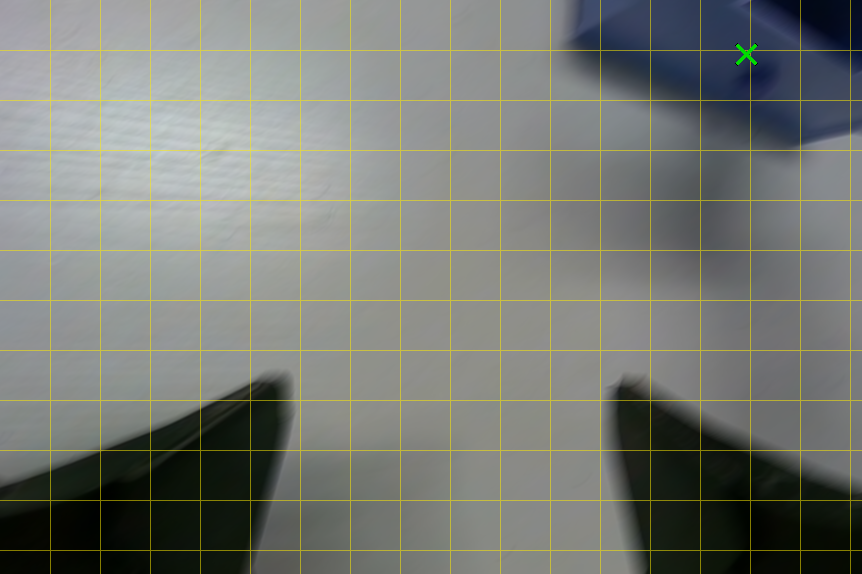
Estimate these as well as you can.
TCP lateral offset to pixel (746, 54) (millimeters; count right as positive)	+155
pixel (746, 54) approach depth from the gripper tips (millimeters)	232
